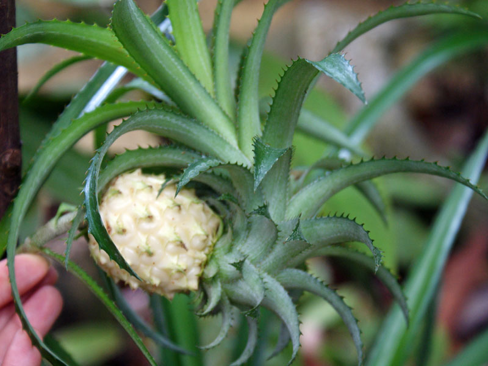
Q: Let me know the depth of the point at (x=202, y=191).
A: About 29.9 cm
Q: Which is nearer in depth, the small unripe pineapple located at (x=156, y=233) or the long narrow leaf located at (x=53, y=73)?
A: The small unripe pineapple
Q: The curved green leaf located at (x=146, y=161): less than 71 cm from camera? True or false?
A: True
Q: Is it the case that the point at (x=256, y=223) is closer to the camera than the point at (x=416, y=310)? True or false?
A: True
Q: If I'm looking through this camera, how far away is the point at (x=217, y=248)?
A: About 28.8 cm
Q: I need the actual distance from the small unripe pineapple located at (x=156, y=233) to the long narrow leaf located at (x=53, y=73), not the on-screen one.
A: About 10.9 cm
